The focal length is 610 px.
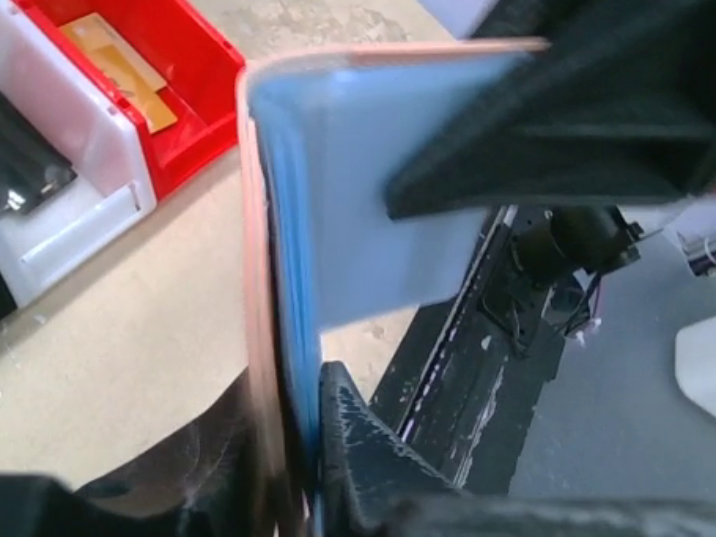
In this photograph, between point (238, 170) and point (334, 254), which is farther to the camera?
point (238, 170)

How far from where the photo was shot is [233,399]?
0.369 ft

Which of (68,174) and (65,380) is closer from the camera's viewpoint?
(65,380)

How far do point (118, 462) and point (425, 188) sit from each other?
0.321 m

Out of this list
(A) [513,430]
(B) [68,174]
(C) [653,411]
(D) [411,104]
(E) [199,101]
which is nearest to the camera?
(D) [411,104]

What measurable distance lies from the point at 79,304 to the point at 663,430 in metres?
0.625

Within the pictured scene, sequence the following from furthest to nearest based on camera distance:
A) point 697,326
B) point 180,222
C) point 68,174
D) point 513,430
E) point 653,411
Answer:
point 697,326 → point 653,411 → point 513,430 → point 180,222 → point 68,174

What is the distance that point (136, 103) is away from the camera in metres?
0.491

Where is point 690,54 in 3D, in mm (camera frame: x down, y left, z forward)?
(-49, -76, 142)

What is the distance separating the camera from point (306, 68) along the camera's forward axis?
127mm

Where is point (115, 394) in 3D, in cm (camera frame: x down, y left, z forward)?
(8.4, 16.1, 39.9)

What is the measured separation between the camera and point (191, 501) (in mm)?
65

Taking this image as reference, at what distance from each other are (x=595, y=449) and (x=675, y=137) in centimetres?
54.3

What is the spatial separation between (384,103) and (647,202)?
0.262 ft

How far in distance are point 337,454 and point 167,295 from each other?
38.5 cm

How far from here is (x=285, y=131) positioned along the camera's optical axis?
126mm

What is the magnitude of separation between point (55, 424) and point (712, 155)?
1.225ft

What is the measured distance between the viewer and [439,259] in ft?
0.617

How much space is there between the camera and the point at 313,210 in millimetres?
149

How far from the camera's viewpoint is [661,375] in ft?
2.427

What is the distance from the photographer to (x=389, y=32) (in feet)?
2.425

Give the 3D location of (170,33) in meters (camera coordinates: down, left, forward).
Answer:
(-0.190, 0.152, 0.489)

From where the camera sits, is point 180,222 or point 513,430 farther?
point 513,430
